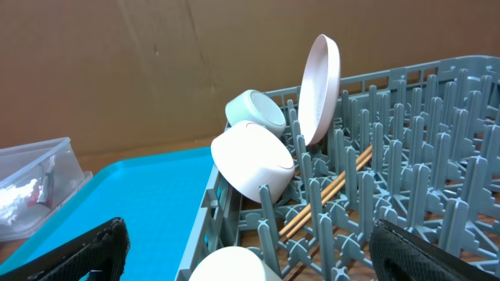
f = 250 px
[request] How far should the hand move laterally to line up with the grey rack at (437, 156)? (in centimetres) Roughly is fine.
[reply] Right: 22cm.
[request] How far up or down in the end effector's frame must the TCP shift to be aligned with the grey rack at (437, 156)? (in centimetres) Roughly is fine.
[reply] Down: 7cm.
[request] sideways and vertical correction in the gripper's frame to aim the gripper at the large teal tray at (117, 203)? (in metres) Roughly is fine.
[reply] Left: 0.24m, down: 0.23m.
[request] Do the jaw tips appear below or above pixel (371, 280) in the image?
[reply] Above.
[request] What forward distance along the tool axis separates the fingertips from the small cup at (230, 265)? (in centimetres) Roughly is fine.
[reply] 5cm.
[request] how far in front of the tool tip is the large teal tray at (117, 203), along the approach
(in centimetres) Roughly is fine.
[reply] 30cm.
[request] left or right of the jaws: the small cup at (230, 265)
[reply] Left.
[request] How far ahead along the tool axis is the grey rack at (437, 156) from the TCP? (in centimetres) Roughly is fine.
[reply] 19cm.
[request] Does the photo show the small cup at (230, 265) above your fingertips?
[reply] No.
